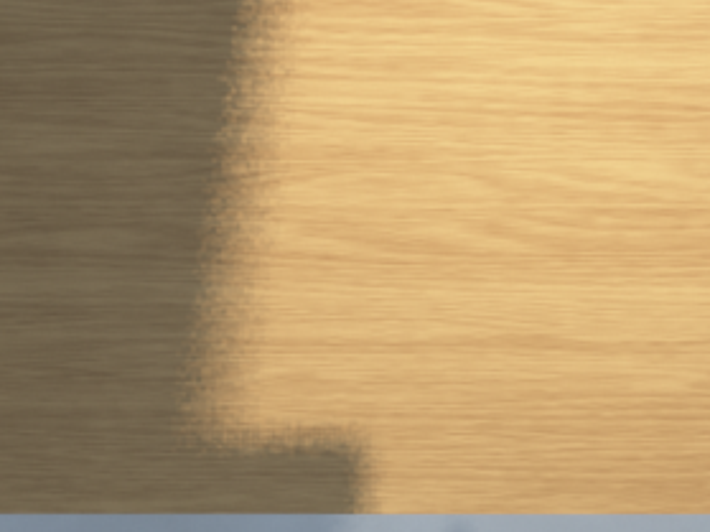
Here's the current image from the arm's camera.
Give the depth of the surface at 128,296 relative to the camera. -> approximately 453 mm
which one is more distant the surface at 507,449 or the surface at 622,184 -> the surface at 507,449
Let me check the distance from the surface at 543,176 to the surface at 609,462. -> approximately 163 mm
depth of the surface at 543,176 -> approximately 395 mm
